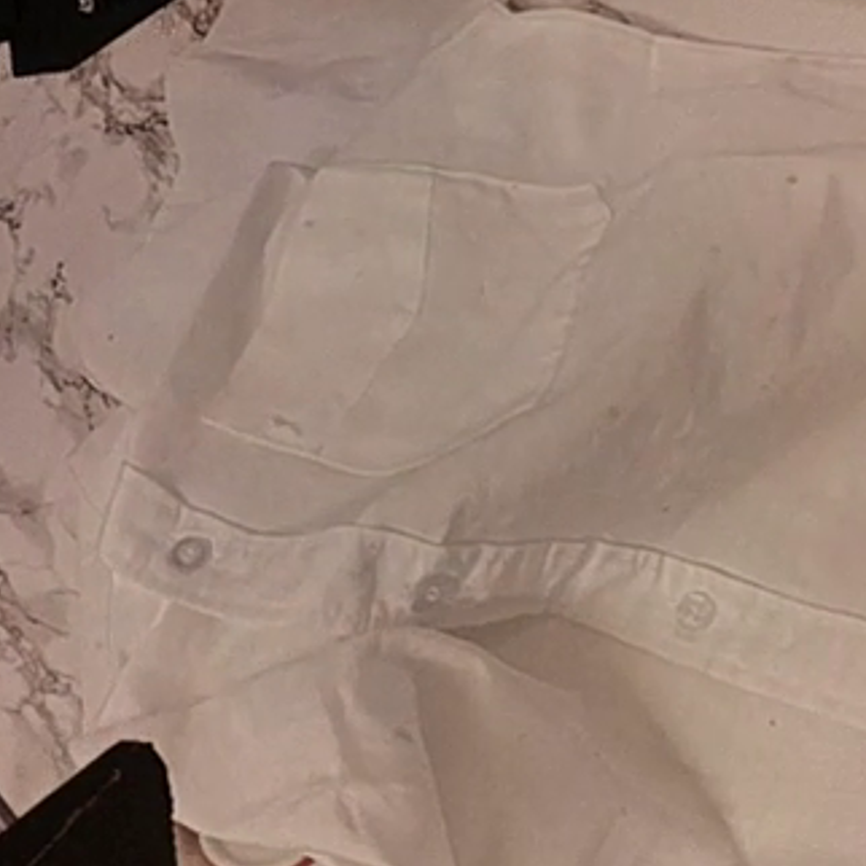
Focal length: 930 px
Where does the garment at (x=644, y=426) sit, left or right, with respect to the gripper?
right

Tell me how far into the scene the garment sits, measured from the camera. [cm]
24.2 cm

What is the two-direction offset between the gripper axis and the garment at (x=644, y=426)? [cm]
2.5 cm right, 4.1 cm down

